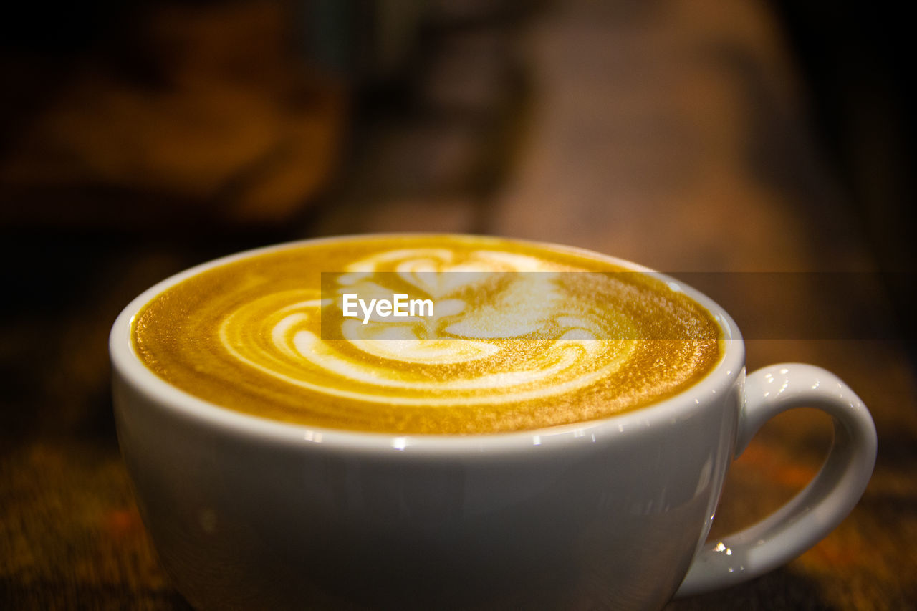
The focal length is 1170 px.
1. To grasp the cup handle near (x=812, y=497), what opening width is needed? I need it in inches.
0.9 in
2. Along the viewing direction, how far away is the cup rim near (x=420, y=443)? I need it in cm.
16.4 cm
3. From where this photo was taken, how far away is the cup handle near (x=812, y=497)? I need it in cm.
21.6 cm
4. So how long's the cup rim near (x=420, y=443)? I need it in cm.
9.0 cm
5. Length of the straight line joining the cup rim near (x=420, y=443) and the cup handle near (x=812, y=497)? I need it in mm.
89 mm
